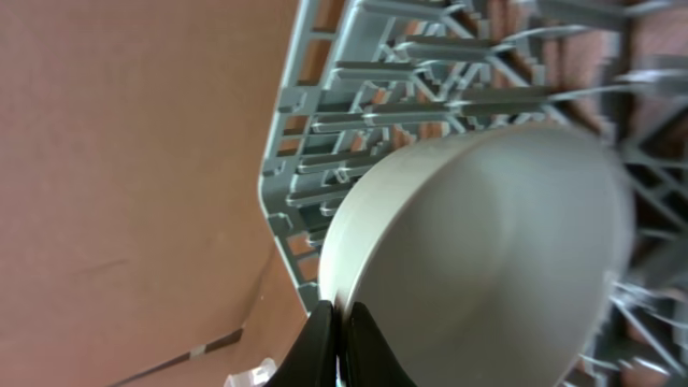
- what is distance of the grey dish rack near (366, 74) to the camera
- 27.5 centimetres
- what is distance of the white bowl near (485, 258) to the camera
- 15.2 centimetres
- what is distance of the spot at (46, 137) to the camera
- 32.8 centimetres
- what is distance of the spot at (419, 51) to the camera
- 21.1 centimetres
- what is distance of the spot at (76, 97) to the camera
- 31.4 centimetres
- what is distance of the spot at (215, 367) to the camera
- 117.1 centimetres
